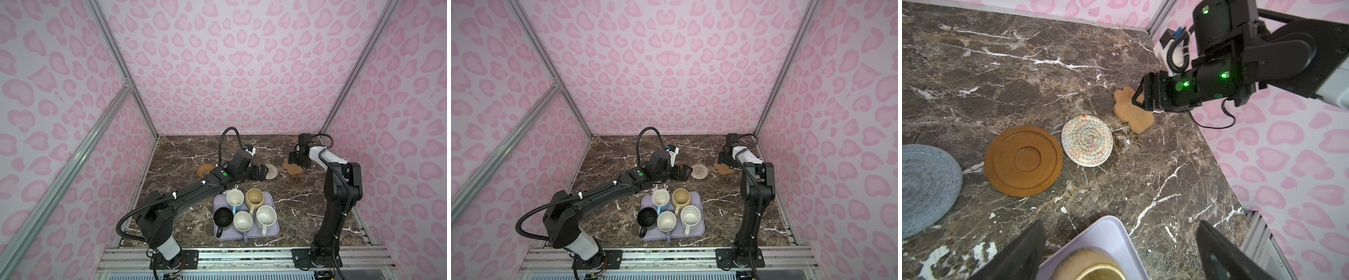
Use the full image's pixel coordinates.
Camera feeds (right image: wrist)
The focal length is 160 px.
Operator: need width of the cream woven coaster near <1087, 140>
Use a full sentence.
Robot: The width of the cream woven coaster near <1087, 140> is 10.5 centimetres.
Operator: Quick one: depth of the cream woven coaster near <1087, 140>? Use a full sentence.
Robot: In this image, the depth of the cream woven coaster near <1087, 140> is roughly 31.7 centimetres.
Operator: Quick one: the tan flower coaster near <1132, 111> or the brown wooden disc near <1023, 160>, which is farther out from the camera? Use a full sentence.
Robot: Given the brown wooden disc near <1023, 160> and the tan flower coaster near <1132, 111>, the farther one from the lens is the tan flower coaster.
